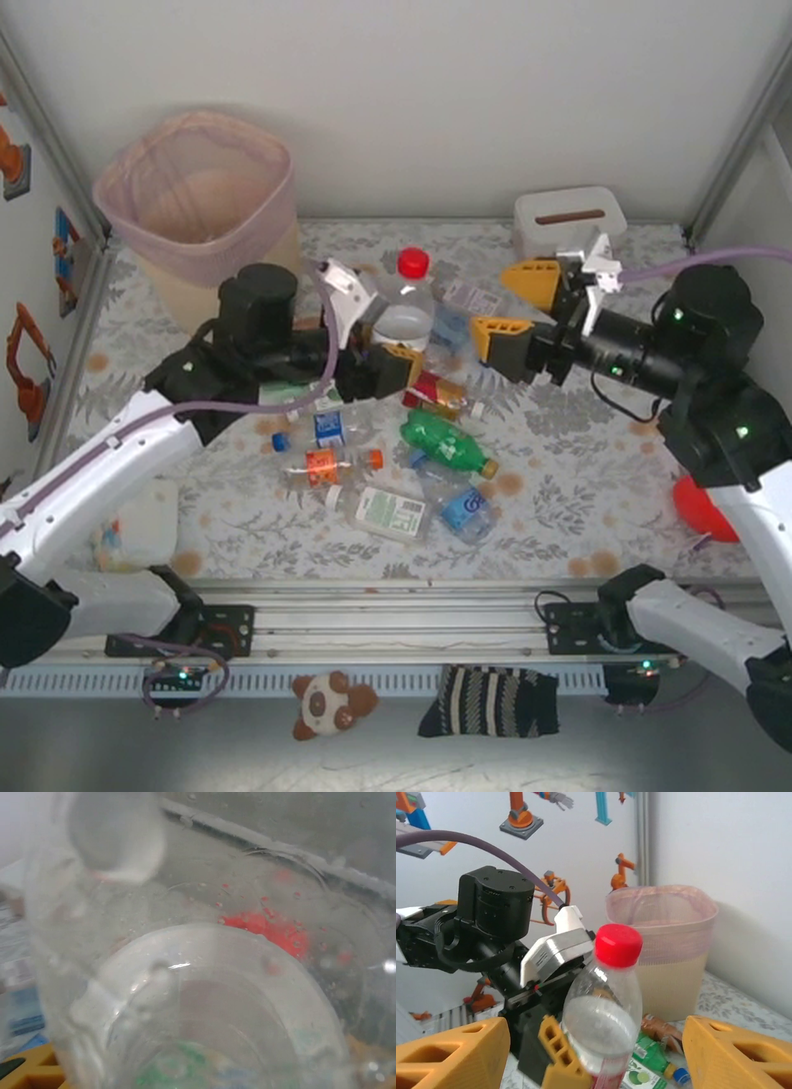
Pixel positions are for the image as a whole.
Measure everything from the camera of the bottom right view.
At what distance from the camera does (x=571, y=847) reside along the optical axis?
0.777 metres

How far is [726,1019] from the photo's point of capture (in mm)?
631

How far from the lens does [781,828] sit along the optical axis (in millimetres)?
530

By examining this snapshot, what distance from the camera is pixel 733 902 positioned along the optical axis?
68.7cm

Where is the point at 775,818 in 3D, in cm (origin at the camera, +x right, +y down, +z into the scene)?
(40.0, -26.9, 53.4)

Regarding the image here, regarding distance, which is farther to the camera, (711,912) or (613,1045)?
(711,912)

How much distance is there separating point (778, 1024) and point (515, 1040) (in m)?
0.663

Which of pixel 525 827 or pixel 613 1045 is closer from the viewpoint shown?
pixel 613 1045

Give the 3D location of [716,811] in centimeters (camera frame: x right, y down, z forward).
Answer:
(33.0, -34.5, 65.2)

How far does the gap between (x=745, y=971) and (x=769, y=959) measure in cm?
9.1

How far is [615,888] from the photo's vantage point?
2.991ft

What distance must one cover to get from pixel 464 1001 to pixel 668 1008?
25.55 inches

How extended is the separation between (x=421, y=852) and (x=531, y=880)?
0.533m

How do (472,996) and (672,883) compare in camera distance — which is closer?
(472,996)

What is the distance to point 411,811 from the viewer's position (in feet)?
1.858

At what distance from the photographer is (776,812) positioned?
0.530 metres

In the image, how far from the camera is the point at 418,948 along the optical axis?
26.1 cm
